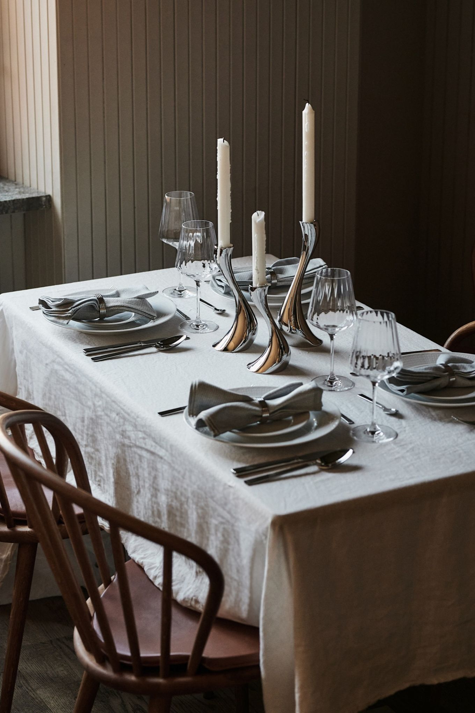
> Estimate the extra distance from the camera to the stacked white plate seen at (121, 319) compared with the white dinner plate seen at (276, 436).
0.57 metres
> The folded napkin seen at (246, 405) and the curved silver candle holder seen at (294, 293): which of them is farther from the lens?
The curved silver candle holder
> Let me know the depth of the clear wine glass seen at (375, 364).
2.12 metres
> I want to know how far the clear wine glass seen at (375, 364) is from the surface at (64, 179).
1.78 metres
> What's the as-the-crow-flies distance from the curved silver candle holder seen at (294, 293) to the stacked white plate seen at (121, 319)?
0.37 metres
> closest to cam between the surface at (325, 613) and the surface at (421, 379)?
The surface at (325, 613)
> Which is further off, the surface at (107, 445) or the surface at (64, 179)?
The surface at (64, 179)
